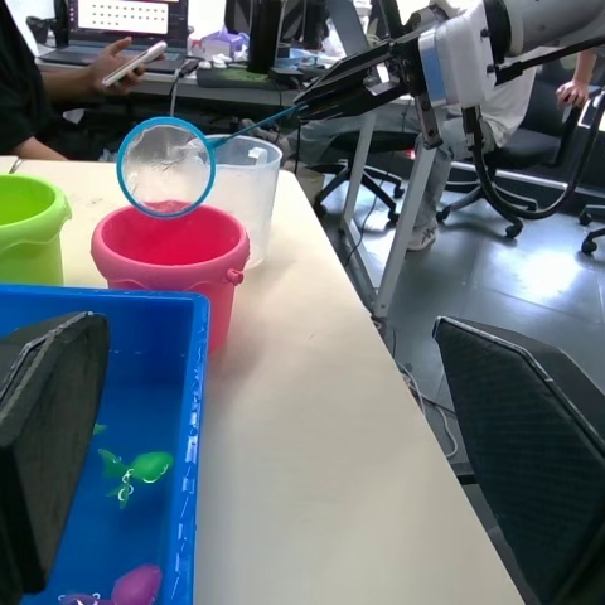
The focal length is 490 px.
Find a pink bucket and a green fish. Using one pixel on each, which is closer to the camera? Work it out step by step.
Pink bucket: pixel (197, 251), depth ≈ 37.2 cm
Green fish: pixel (149, 466), depth ≈ 24.5 cm
Depths: 24.5 < 37.2
Closer: green fish
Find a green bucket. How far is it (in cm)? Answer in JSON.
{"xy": [14, 240], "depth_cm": 32.3}
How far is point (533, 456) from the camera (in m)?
0.067
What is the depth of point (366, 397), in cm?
33.5
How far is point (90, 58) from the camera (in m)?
1.189
